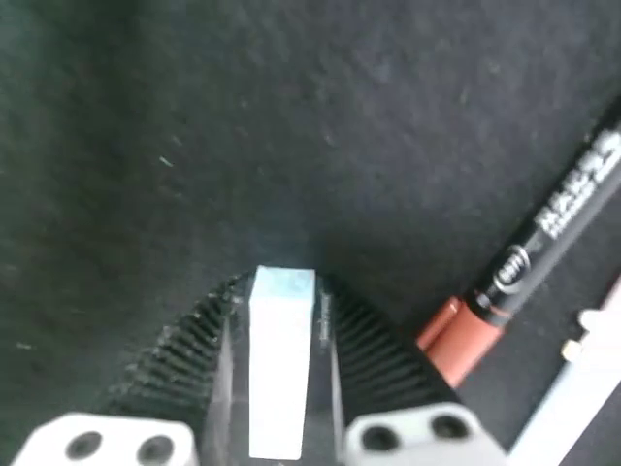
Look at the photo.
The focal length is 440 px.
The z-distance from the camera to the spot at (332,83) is 0.104 m.
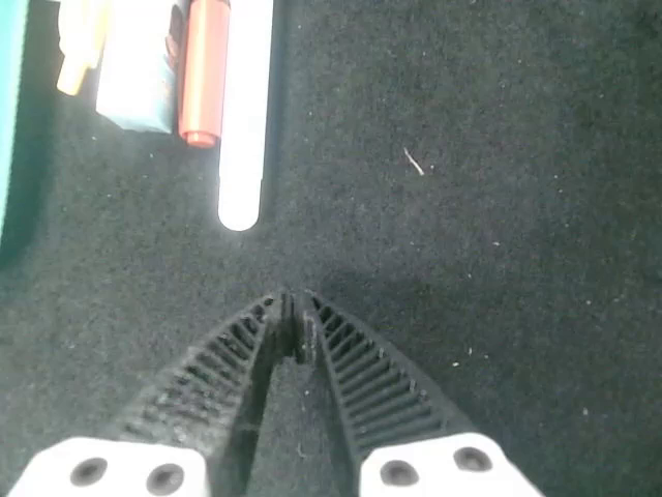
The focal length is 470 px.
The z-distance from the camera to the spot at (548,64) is 0.143 m.
